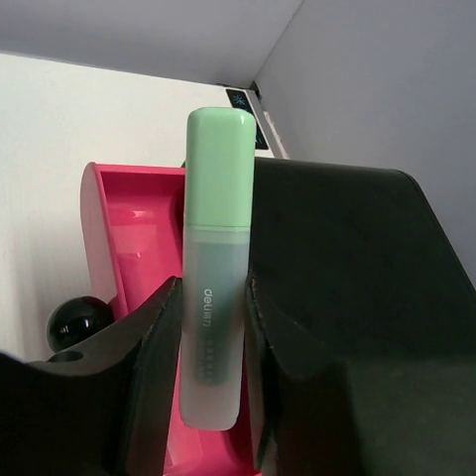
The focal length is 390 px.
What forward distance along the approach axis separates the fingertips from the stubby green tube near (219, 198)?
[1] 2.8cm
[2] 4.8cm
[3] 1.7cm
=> [3] 1.7cm
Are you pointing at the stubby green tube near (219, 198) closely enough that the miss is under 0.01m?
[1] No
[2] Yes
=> [1] No
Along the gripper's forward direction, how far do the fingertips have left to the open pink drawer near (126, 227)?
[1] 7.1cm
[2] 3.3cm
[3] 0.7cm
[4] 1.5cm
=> [1] 7.1cm
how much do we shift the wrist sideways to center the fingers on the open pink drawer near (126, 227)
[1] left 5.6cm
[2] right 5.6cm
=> [1] left 5.6cm
